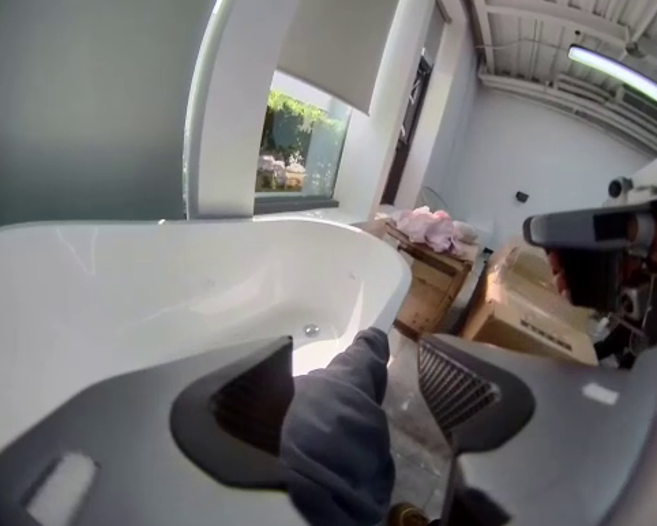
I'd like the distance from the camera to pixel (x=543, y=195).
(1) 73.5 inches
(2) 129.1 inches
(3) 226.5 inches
1

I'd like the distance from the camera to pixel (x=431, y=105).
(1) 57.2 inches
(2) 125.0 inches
1

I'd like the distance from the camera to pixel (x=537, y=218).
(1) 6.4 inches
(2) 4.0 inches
2

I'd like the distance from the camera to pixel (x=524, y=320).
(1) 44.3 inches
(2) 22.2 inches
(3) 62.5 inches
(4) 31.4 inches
2

